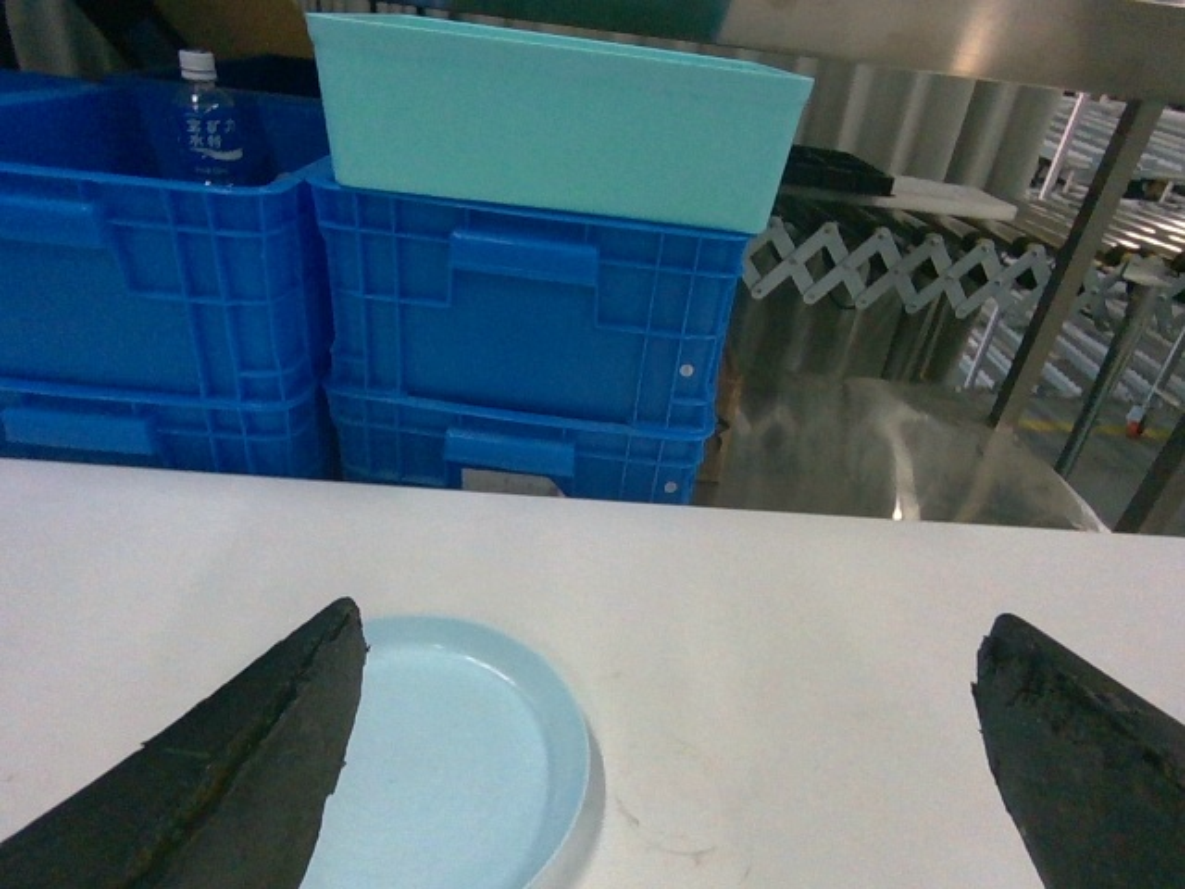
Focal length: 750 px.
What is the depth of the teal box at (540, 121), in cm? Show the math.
True size ≈ 29.8 cm
Opposite edges: (322, 94), (787, 152)
Apparent size = √((787 - 322)² + (152 - 94)²) = 469 px
Depth = focal length × true size / apparent size = 750 × 29.8 / 469 = 47.7 cm
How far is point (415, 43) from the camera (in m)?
0.446
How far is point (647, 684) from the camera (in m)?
0.425
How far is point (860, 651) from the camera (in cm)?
47.5
